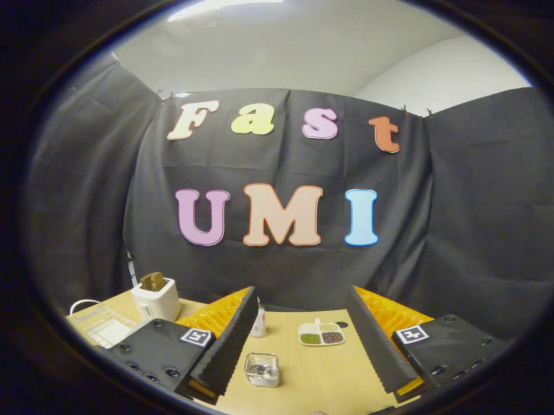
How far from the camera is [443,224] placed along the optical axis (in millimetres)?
619

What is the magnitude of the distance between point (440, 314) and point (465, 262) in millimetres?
311

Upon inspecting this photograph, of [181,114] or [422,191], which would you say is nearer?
[422,191]

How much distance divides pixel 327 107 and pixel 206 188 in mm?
805

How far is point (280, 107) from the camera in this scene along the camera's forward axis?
908 mm

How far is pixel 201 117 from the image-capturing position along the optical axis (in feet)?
3.090

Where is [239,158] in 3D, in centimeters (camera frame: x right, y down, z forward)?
(-18.5, -26.8, 87.6)

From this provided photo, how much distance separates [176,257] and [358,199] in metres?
0.941

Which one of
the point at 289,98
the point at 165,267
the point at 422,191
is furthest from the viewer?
the point at 289,98

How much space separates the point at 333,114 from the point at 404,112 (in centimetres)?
48.4

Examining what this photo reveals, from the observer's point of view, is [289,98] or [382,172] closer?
[382,172]

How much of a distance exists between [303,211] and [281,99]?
0.746 meters

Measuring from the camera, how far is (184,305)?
66.1 centimetres

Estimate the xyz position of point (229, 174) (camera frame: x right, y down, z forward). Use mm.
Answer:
(-225, -176, 866)

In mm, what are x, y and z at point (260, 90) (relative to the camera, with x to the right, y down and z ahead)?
(-137, -826, 950)

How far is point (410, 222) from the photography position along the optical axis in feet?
2.379

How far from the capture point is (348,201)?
800mm

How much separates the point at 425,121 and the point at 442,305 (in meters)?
1.167

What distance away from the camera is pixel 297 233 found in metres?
0.798

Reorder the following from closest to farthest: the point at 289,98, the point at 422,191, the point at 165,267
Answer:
1. the point at 422,191
2. the point at 165,267
3. the point at 289,98

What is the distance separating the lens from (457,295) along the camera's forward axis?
1.402ft

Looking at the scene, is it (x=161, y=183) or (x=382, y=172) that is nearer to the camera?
(x=382, y=172)

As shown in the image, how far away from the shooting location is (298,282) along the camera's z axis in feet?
2.525
